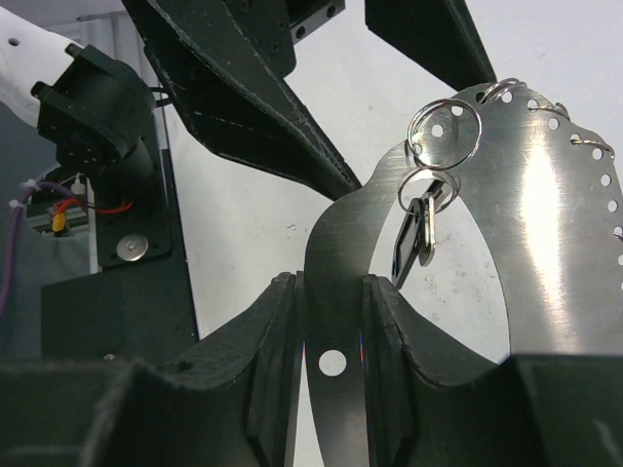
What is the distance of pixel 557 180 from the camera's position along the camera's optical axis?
145mm

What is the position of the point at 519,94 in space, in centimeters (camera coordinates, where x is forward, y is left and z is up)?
(14.3, -7.0, 4.6)

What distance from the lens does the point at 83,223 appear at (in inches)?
18.54

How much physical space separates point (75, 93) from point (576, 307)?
1.237 ft

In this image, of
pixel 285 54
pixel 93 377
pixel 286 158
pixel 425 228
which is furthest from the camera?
pixel 285 54

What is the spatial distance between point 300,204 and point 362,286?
1.124 ft

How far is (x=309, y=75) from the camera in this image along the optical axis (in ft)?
1.888

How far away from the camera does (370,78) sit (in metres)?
0.572

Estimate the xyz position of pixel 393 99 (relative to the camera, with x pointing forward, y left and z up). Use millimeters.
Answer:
(555, -104, 170)

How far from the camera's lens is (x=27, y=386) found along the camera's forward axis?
0.034m

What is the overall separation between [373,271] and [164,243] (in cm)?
34.5

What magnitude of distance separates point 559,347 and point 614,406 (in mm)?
138

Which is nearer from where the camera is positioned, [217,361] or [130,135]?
[217,361]

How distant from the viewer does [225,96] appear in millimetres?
174

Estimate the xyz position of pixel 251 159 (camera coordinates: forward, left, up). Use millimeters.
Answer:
(187, 24, 31)

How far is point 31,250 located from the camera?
0.457 meters

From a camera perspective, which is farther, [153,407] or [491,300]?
[491,300]

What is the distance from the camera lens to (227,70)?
0.142 metres

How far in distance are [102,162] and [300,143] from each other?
0.296m

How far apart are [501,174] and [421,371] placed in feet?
0.314

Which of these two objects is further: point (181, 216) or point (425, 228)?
point (181, 216)

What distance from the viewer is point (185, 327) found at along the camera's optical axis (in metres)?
0.416

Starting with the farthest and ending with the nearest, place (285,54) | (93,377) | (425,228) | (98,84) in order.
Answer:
1. (98,84)
2. (285,54)
3. (425,228)
4. (93,377)
